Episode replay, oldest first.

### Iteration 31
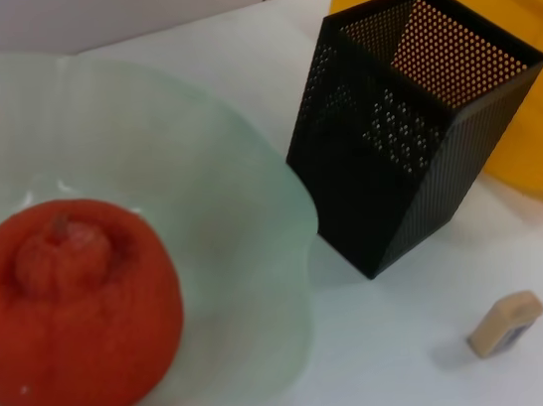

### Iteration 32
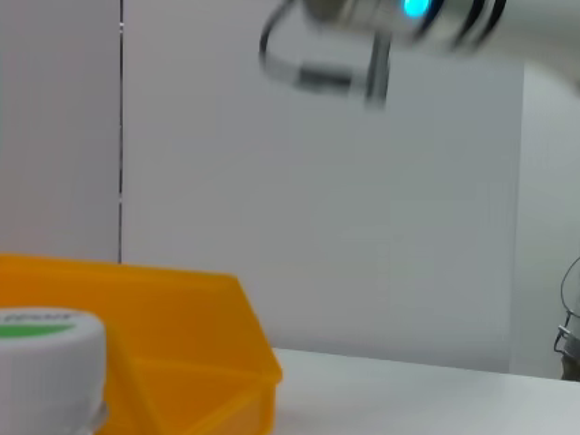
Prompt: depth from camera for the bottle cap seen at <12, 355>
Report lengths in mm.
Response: 148 mm

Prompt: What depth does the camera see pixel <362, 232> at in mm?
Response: 790 mm

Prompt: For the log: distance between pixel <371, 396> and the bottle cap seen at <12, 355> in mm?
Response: 540 mm

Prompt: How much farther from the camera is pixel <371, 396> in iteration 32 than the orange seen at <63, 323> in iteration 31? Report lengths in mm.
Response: 470 mm

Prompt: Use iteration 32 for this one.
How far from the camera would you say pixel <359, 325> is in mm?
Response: 798 mm

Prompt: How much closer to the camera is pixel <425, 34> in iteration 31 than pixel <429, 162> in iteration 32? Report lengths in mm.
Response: 470 mm

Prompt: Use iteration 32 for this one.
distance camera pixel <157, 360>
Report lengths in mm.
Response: 539 mm

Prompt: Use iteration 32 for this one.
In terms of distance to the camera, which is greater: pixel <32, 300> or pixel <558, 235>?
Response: Pixel <558, 235>

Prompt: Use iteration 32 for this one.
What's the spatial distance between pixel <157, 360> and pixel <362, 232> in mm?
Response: 304 mm

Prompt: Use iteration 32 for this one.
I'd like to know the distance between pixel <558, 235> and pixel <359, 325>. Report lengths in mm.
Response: 1795 mm

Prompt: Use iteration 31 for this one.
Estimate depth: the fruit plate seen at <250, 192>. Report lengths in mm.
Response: 271 mm

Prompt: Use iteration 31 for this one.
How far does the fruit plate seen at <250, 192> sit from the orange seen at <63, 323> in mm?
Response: 106 mm

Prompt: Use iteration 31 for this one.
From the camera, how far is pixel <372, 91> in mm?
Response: 249 mm

